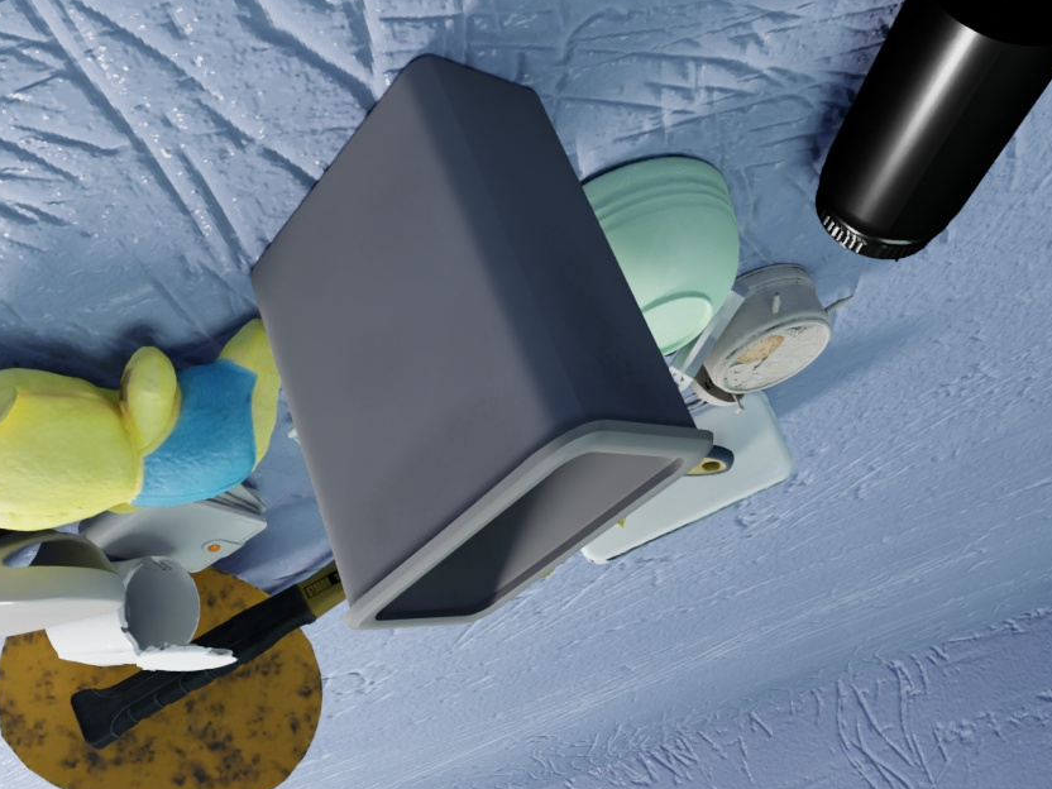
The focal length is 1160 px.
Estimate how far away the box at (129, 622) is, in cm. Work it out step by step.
Edges: (54, 650), (228, 650)
Real span ≈ 12.6 cm
Apparent span = 228 - 54 = 174 px
Depth = focal length · real span / apparent span = 1160 · 12.6 / 174 = 84.0 cm
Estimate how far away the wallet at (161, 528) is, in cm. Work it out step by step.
Edges: (87, 539), (262, 502)
Real span ≈ 13.3 cm
Apparent span = √((262 - 87)² + (539 - 502)²) = 179 px
Depth = focal length · real span / apparent span = 1160 · 13.3 / 179 = 86.2 cm
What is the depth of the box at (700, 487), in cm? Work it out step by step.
Edges: (581, 551), (791, 454)
Real span ≈ 21.5 cm
Apparent span = √((791 - 581)² + (551 - 454)²) = 231 px
Depth = focal length · real span / apparent span = 1160 · 21.5 / 231 = 108.0 cm
